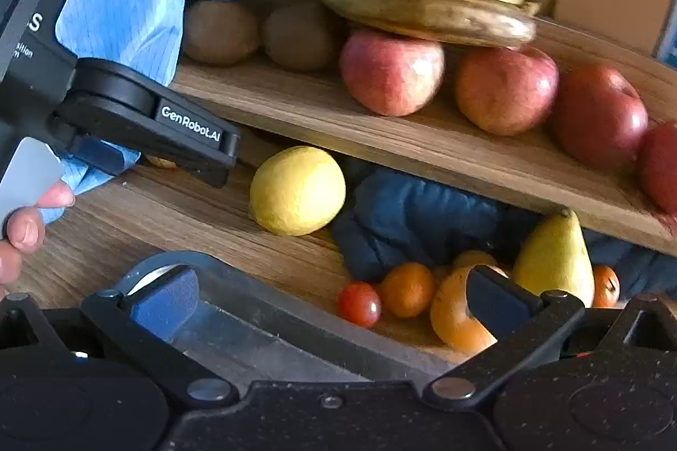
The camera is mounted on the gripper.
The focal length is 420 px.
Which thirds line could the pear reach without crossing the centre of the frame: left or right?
right

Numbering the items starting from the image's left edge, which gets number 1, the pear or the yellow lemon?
the yellow lemon

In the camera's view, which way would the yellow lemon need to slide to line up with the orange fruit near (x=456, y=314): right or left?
right

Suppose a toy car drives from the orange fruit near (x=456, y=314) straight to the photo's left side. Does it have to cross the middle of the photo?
yes

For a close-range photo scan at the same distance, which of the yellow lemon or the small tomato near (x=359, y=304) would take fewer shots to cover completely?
the small tomato

